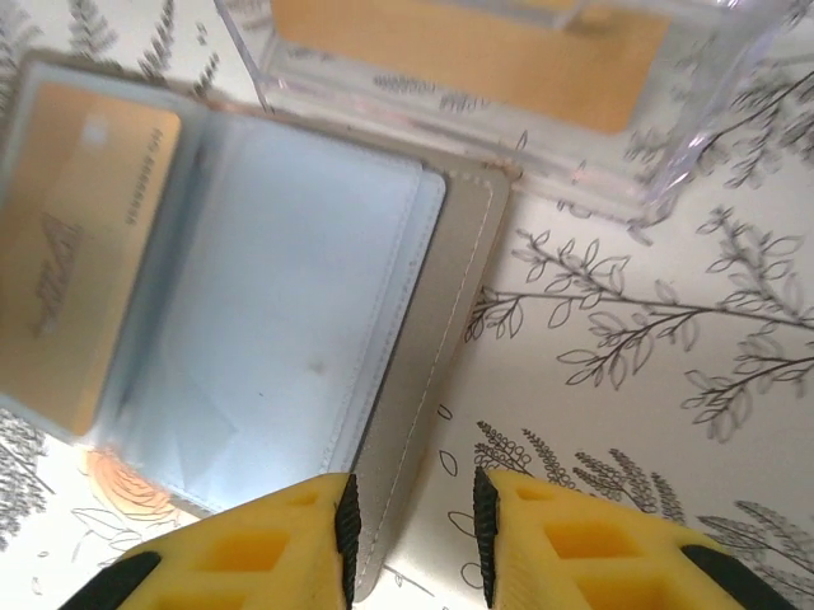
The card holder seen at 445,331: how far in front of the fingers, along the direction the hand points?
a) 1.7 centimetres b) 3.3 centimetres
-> b)
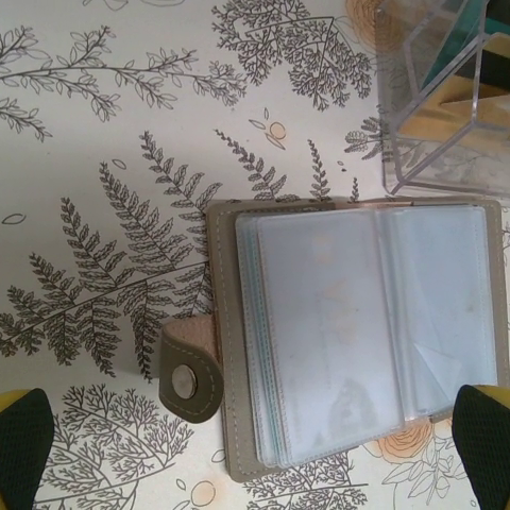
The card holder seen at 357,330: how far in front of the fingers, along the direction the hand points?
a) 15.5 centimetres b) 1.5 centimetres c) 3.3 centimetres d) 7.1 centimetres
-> d)
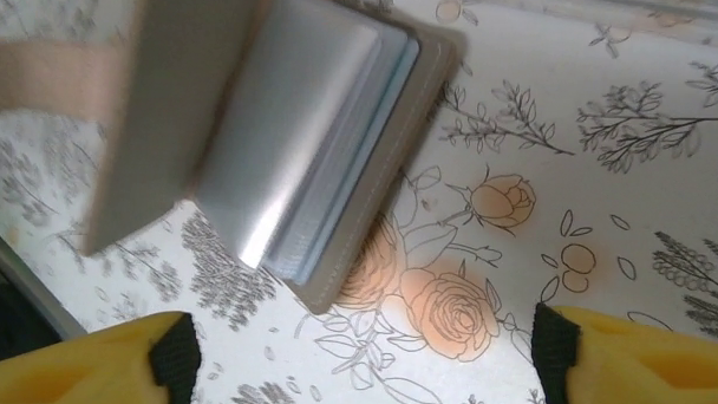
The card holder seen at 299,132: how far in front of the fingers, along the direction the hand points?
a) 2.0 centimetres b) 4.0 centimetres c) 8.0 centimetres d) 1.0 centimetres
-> c)
